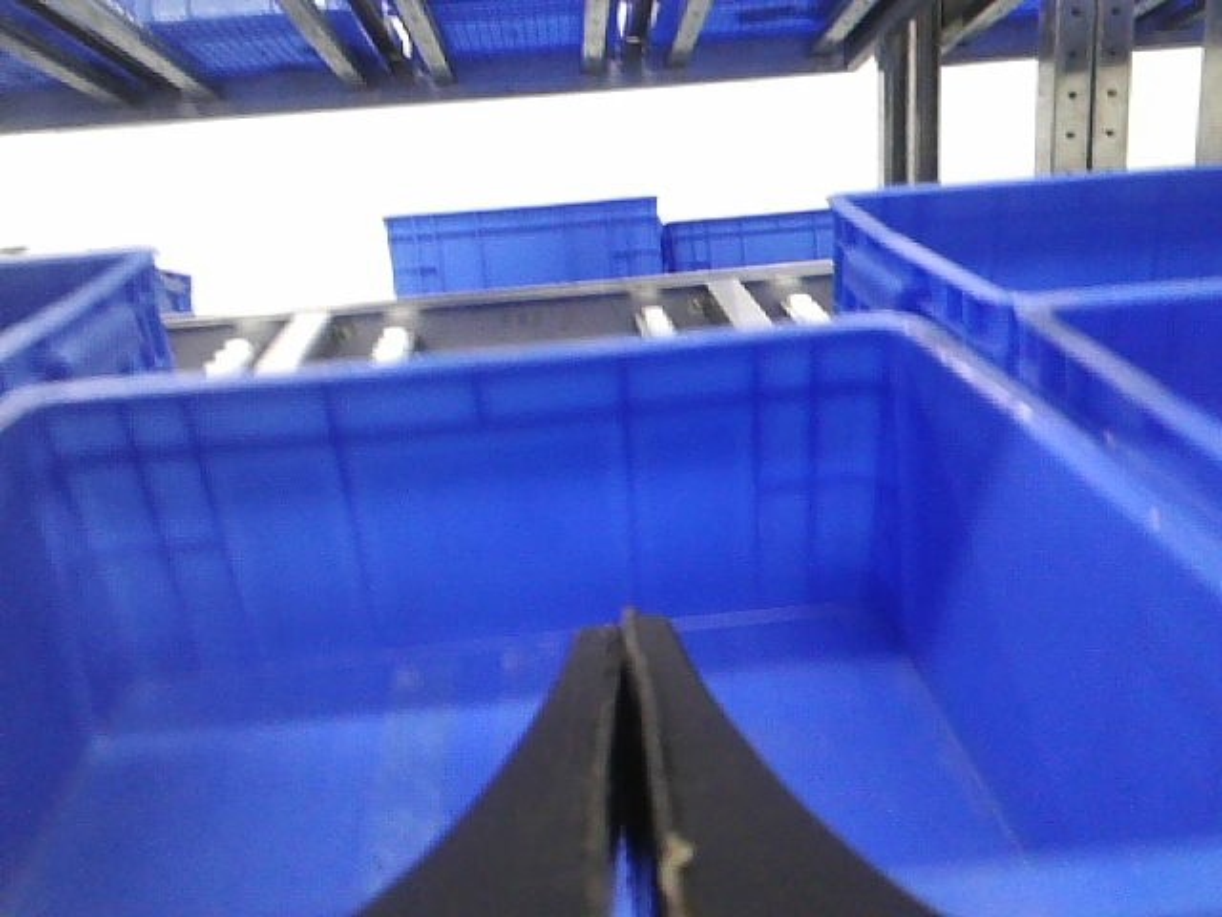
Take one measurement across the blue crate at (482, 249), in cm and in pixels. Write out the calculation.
Physical span ~ 36.6 cm
Edges: (392, 256), (659, 236)
Span in pixels = sqrt((659 - 392)**2 + (256 - 236)**2) = 268 px
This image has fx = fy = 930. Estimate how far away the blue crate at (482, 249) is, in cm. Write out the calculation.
Distance = focal length * physical span / span in pixels = 930 * 36.6 / 268 = 127.0 cm
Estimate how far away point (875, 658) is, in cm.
44.9
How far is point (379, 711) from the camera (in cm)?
44.2
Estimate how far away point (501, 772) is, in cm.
8.1
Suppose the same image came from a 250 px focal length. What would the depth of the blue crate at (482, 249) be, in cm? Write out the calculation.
Distance = focal length * physical span / span in pixels = 250 * 36.6 / 268 = 34.1 cm
